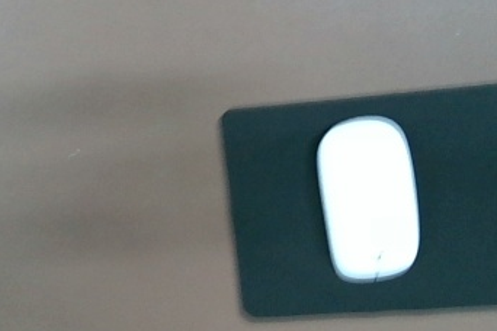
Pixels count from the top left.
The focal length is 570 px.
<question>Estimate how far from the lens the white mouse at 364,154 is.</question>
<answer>14.6 inches from the camera.</answer>
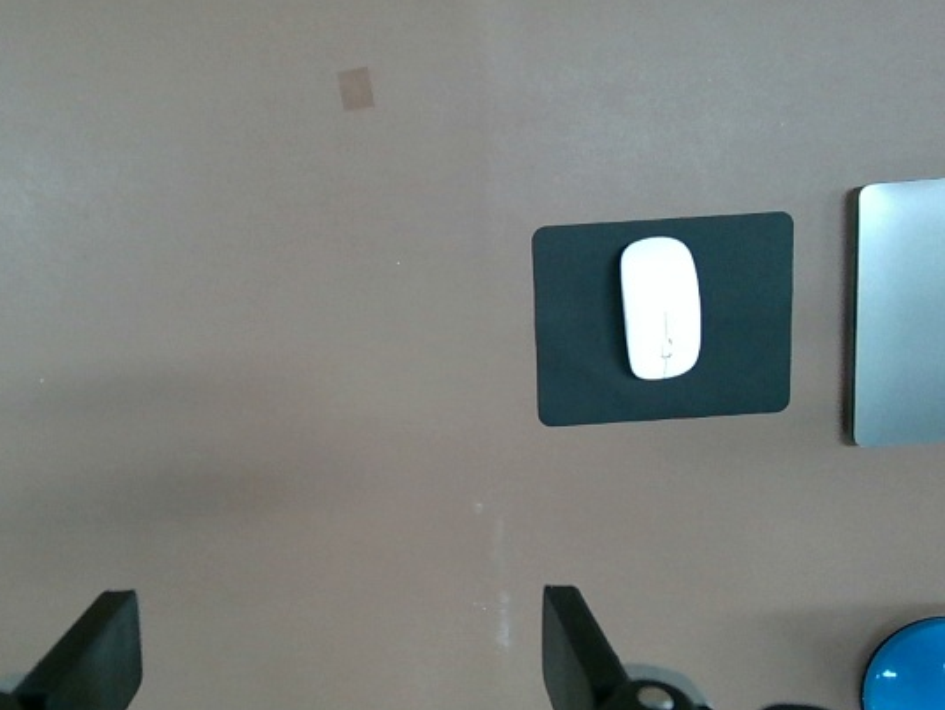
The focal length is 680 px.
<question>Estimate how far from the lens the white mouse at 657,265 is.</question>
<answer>20.8 inches from the camera.</answer>
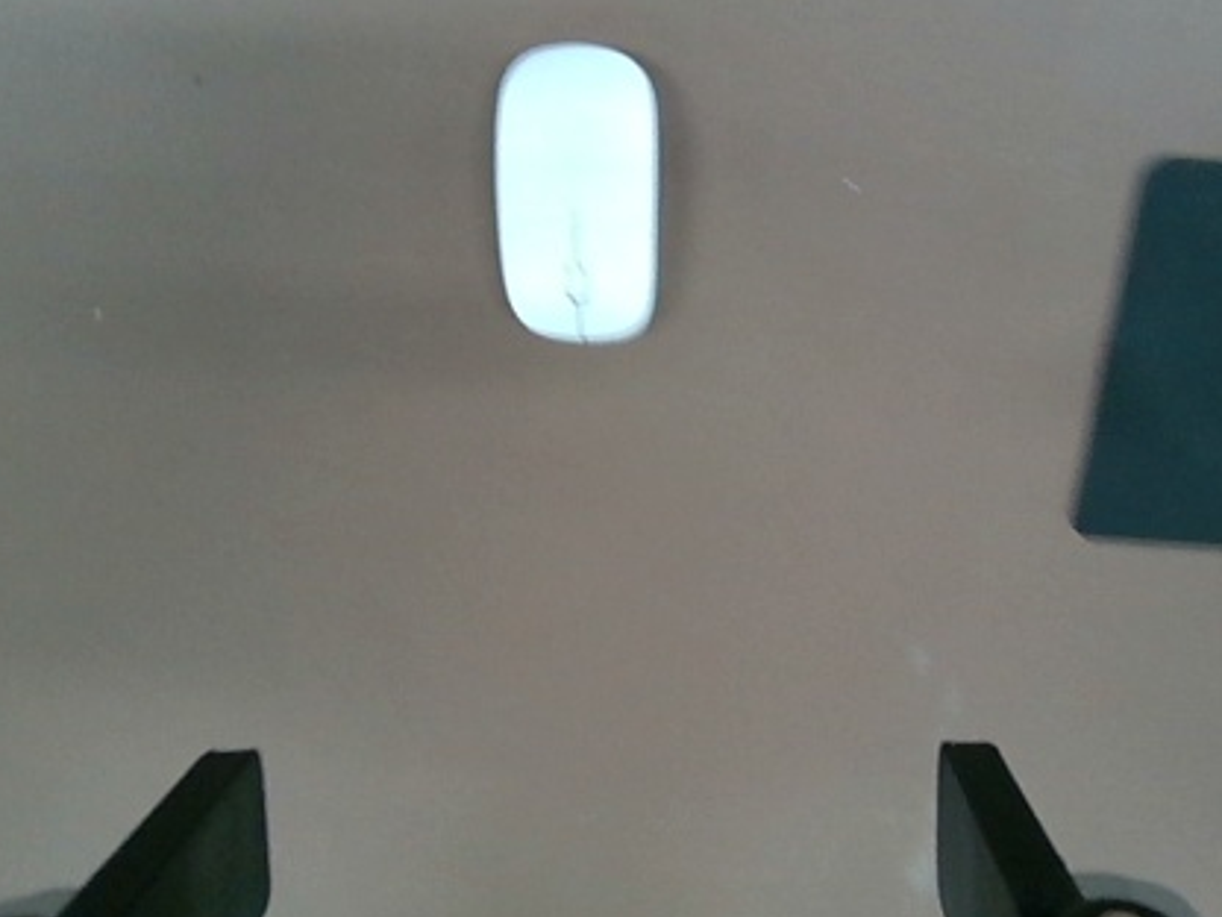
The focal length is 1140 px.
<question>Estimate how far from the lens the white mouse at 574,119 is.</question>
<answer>16.6 inches from the camera.</answer>
